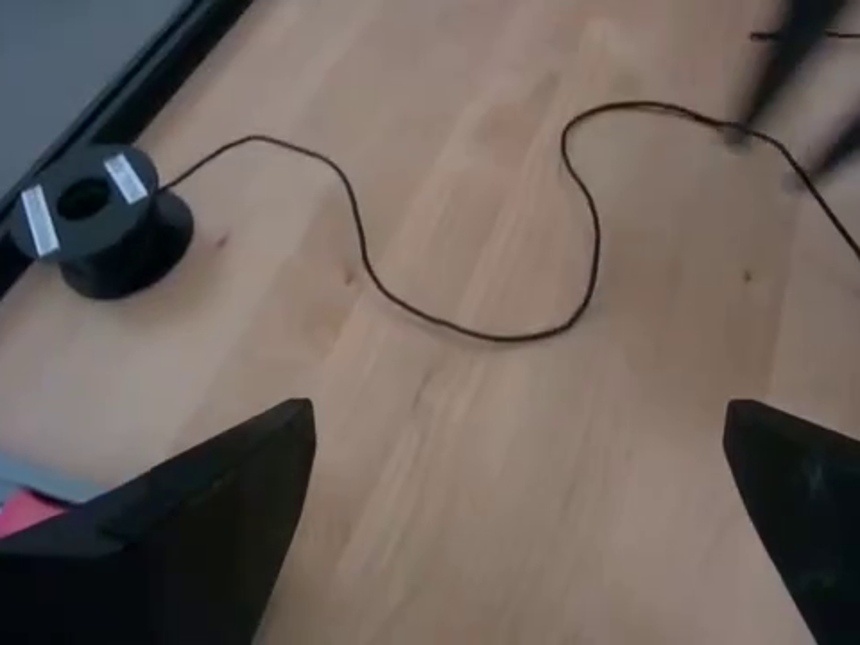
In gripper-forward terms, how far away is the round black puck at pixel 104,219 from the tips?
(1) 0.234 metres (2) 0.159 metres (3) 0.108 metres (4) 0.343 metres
(2) 0.159 metres
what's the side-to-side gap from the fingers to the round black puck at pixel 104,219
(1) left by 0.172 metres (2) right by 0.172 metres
(1) left by 0.172 metres
